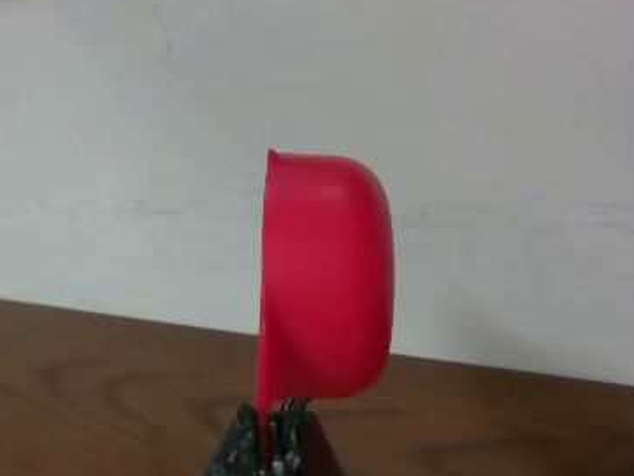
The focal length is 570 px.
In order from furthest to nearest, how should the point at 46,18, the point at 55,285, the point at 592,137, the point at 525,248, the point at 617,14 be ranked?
the point at 55,285, the point at 46,18, the point at 525,248, the point at 592,137, the point at 617,14

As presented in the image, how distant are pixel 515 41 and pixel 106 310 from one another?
1.703 ft

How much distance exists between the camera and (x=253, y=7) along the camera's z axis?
1.344ft

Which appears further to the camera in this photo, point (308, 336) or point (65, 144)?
point (65, 144)

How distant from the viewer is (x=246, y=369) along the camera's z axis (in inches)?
21.55

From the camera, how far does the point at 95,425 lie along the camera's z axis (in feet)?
1.666

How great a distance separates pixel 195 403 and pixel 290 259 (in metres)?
0.460

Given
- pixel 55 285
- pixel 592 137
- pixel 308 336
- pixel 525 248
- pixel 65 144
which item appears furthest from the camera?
pixel 55 285

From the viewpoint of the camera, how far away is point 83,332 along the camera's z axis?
642mm

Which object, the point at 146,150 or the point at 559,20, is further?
the point at 146,150

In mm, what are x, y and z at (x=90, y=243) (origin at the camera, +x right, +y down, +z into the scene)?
(-251, 6, 608)

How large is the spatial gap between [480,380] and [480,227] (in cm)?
13.9

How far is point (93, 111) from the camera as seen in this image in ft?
1.677

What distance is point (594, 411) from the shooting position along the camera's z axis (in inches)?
17.81

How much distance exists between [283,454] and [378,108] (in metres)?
0.366

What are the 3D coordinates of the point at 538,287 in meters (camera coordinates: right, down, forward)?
(0.168, 0.038, 0.454)

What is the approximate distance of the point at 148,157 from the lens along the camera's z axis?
51.7 cm

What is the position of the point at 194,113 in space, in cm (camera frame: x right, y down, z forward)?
(-10.4, -10.4, 47.5)

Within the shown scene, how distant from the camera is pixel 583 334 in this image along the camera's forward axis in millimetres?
462

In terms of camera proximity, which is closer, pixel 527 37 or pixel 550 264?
pixel 527 37

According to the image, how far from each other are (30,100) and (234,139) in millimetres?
222

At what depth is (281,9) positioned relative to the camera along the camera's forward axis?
1.327 ft

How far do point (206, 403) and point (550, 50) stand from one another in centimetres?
39.1
